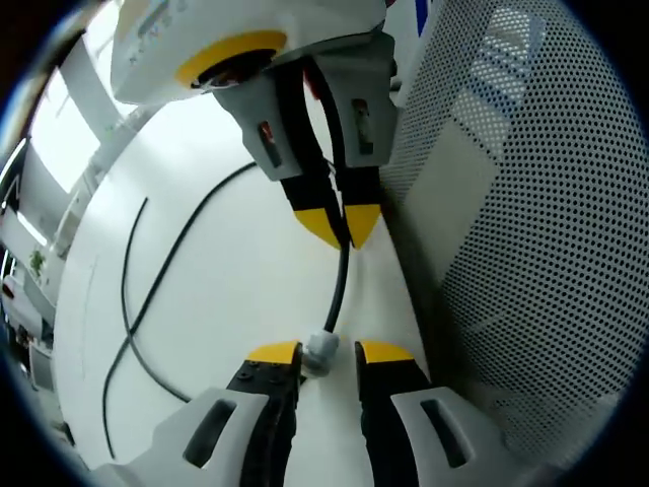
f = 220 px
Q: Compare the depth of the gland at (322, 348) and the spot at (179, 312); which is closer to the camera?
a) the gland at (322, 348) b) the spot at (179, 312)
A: a) the gland at (322, 348)
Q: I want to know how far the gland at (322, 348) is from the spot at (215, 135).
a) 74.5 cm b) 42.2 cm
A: b) 42.2 cm
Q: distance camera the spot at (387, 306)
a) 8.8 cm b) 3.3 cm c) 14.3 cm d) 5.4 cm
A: c) 14.3 cm
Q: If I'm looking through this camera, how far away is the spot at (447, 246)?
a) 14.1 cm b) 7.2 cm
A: a) 14.1 cm
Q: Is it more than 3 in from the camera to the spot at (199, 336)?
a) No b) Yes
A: b) Yes
